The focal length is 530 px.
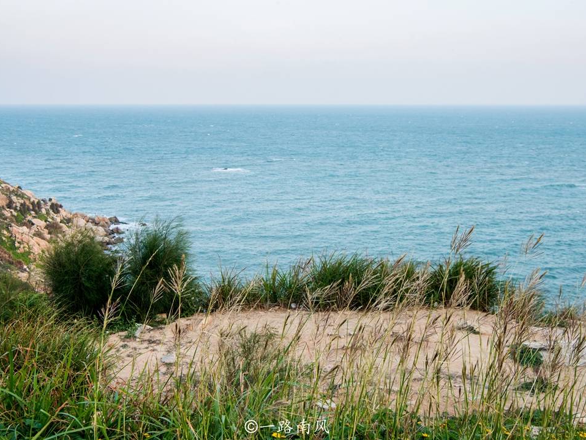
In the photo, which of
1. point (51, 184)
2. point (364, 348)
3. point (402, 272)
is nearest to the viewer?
point (364, 348)

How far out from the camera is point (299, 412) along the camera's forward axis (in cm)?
320

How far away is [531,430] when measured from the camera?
11.9 feet

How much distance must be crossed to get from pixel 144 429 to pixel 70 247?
6068 mm

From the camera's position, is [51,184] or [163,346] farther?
[51,184]

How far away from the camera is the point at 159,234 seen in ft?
30.0

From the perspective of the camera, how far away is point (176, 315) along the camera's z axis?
825 cm

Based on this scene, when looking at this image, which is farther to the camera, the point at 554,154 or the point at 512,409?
the point at 554,154

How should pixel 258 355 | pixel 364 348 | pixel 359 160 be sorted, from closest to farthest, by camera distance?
pixel 364 348 < pixel 258 355 < pixel 359 160

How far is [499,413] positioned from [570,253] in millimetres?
29730

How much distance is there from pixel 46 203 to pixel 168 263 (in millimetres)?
25210

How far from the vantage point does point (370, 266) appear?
8.68 meters

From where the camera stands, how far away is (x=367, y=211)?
39682 millimetres

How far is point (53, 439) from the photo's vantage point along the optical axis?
2.76 meters

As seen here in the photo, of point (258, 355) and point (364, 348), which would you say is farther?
point (258, 355)

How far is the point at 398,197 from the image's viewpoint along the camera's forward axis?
45.6 meters

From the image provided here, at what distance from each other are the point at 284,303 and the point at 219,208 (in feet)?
101

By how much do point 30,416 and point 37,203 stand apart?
1049 inches

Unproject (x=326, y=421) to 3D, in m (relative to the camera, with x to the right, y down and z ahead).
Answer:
(0.21, 1.24, 3.27)

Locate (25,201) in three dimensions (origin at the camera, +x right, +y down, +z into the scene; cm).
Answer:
(-1314, -89, 2586)

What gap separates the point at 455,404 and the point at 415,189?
1874 inches

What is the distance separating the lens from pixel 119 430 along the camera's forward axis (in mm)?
2977

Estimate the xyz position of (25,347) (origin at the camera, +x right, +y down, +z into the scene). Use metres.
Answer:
(-1.91, 0.91, 3.75)
